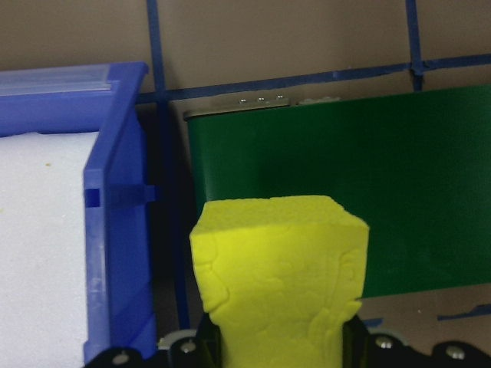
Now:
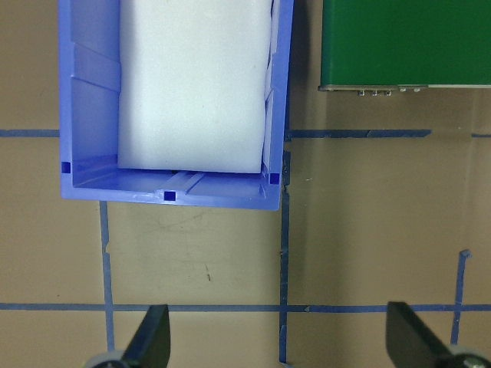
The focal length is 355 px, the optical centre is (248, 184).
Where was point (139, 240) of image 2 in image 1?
out of view
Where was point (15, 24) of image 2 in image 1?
out of view
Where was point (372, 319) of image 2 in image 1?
out of view
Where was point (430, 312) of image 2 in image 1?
out of view
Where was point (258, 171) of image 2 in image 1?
out of view
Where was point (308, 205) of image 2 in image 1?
out of view
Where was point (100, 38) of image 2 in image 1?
out of view
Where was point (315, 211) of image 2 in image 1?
out of view
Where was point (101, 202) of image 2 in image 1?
out of view
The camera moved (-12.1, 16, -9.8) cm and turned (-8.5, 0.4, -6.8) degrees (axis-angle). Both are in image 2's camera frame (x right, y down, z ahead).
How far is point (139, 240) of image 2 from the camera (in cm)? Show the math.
In image 1: out of view, so can't triangulate
Depth by eye ~ 48.0 cm
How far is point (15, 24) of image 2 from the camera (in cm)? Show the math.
In image 1: out of view, so can't triangulate
Depth by eye ~ 43.9 cm
